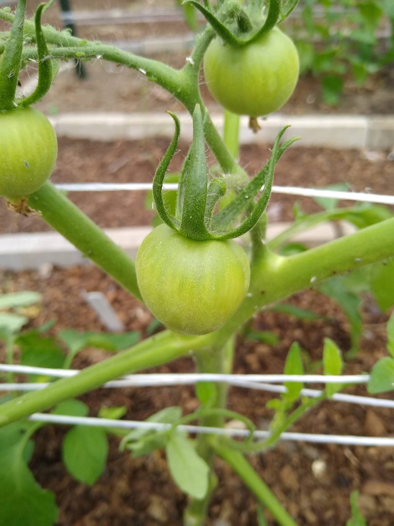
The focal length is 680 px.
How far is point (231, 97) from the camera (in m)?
0.177
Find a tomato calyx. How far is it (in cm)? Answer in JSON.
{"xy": [210, 194], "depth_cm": 15.5}
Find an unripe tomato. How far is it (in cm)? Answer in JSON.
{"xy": [191, 279], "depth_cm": 14.6}
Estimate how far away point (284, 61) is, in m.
0.171
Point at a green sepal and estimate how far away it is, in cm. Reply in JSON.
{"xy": [196, 185], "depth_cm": 14.2}
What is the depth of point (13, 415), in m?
0.188
